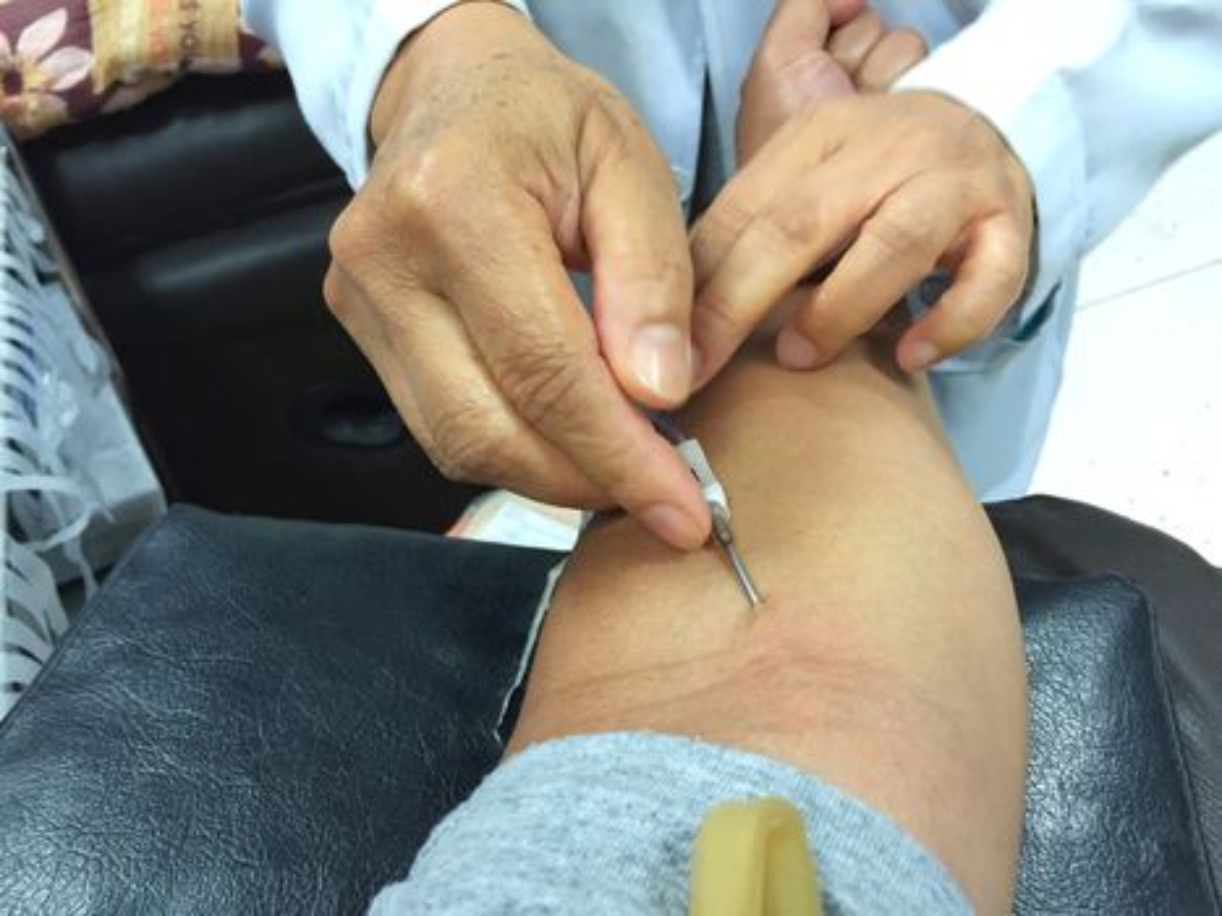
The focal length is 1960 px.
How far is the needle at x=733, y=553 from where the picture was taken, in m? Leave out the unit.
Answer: 0.393
